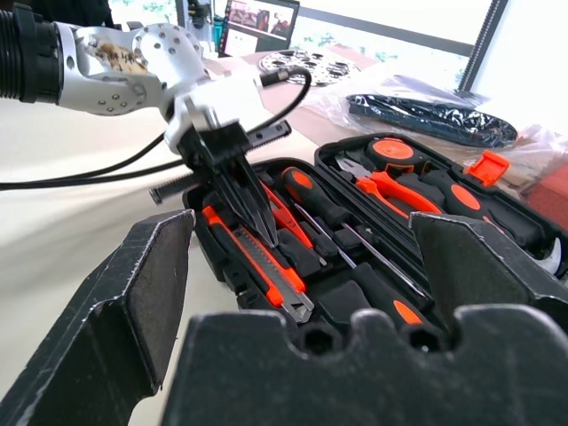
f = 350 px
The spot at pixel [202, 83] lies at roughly 27 cm from the camera.
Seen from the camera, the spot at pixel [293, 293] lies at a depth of 25 cm.
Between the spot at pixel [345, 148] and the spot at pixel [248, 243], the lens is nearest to the spot at pixel [248, 243].
